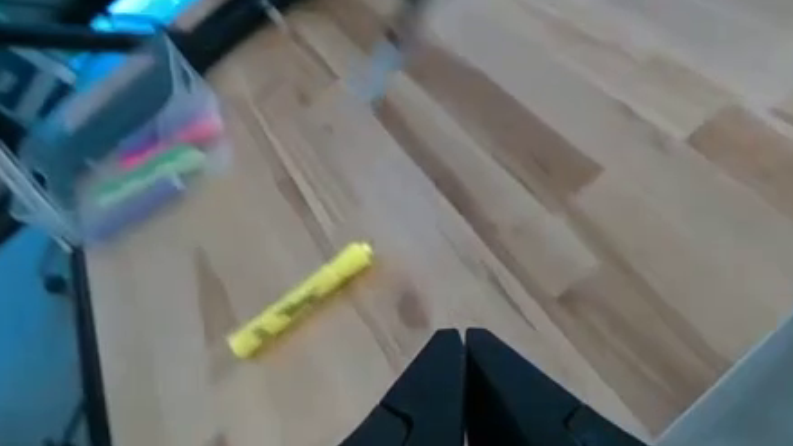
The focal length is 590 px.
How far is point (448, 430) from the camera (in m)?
0.067
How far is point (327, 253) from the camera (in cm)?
44.4
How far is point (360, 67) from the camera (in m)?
0.542
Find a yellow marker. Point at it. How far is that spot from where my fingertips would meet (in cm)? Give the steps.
Where the fingertips would meet: at (468, 352), depth ≈ 10.9 cm
Yellow marker: at (351, 262), depth ≈ 41.2 cm
Ahead = object depth - fingertip depth = 41.2 - 10.9 = 30.3 cm
Right of the fingertips ≈ -5.3 cm
Down from the fingertips ≈ -1.2 cm
Total distance = √(ahead² + right² + down²) = √(30.3² + (-5.3)² + (-1.2)²) = 30.8 cm
